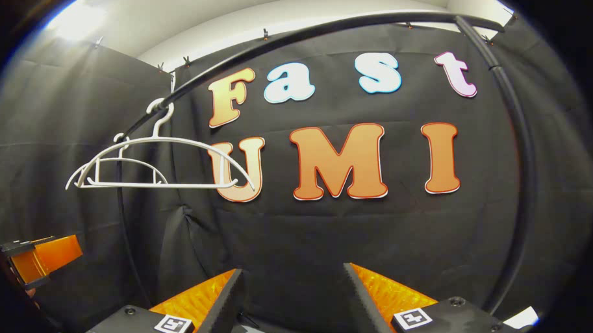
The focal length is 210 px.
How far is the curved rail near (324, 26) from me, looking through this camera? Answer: About 190 millimetres.
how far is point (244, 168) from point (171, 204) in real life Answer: About 543 millimetres.
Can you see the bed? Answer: Nope.
